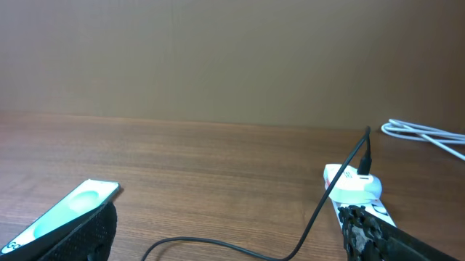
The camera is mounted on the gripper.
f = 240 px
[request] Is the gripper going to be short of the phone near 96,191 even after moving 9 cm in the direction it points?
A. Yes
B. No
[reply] A
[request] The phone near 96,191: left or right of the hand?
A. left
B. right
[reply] A
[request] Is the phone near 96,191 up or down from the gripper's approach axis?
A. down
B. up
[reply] A
